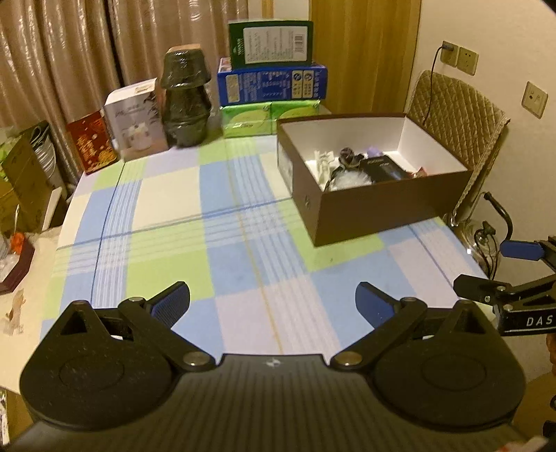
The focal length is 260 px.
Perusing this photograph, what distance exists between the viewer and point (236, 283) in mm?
363

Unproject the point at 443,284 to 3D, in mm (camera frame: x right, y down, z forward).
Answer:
(274, 101, 341)

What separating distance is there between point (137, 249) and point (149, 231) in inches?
1.70

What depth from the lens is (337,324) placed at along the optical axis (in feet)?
1.03

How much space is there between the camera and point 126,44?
100.8 cm

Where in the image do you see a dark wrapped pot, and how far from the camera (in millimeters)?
(186,101), 536 millimeters

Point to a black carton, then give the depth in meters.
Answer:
(382, 167), 0.482 meters

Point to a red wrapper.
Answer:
(420, 170)

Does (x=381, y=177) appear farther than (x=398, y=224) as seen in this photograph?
Yes

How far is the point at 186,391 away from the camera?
0.05m

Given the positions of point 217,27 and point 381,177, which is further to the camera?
point 217,27

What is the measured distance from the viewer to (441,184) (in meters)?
0.37

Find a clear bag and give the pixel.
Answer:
(348, 181)

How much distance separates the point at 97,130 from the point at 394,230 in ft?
2.27

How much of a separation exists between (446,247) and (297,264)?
0.28 meters

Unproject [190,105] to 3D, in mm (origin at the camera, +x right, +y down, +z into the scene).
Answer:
(-195, -274, 547)

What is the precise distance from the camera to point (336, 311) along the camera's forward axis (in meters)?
0.33

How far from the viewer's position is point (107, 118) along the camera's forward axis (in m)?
0.49

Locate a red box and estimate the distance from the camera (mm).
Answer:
(91, 144), 513 mm

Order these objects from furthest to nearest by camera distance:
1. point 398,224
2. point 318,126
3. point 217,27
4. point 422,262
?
point 217,27, point 318,126, point 398,224, point 422,262

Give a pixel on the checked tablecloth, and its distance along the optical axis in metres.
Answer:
(167, 195), 0.502 metres

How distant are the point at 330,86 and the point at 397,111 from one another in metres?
0.37

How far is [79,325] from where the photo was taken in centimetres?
6.8
